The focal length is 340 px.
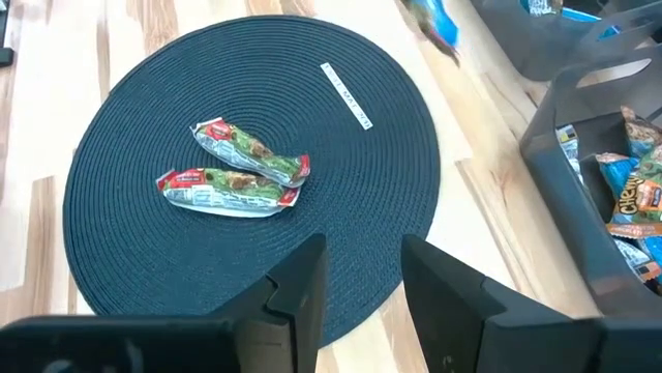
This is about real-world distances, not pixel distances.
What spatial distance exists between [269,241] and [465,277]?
0.244 m

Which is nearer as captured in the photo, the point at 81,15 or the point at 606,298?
the point at 606,298

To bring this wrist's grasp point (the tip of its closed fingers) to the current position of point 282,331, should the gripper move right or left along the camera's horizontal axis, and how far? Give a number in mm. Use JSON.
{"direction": "left", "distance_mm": 18}

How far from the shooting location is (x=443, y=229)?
29.3cm

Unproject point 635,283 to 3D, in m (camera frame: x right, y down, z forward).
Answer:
(0.201, 0.062, 0.221)

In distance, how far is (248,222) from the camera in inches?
12.21

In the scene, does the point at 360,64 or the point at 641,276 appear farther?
the point at 360,64

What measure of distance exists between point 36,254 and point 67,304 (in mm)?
65

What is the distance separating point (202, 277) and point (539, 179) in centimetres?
30.8

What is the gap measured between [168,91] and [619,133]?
0.457 metres

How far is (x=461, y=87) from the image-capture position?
348 millimetres

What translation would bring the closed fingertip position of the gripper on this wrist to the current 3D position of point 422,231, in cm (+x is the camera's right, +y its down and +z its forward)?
(6.8, 1.8, 18.4)

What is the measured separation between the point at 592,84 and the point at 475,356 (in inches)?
11.97

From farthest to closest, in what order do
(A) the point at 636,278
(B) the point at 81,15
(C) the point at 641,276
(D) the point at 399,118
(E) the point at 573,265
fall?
(B) the point at 81,15 > (D) the point at 399,118 > (E) the point at 573,265 > (C) the point at 641,276 > (A) the point at 636,278

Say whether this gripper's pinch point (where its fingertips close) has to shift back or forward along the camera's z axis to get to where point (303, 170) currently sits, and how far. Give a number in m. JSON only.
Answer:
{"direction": "forward", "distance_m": 0.192}

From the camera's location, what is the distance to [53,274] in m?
0.309

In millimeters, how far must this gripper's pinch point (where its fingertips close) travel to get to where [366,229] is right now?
191

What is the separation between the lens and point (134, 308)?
29.0 cm

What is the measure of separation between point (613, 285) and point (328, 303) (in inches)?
8.25

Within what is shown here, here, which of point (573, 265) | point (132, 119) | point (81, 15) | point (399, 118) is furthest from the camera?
point (81, 15)

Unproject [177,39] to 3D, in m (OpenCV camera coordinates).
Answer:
(-0.188, -0.182, 0.407)

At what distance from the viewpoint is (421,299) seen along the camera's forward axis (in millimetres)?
87

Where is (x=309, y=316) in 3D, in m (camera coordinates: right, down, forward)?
(-0.005, 0.028, 0.074)

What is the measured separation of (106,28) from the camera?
43.0cm

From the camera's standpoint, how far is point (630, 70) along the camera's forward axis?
268 mm

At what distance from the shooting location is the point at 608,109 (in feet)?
0.987

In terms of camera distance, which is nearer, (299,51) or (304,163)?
(304,163)
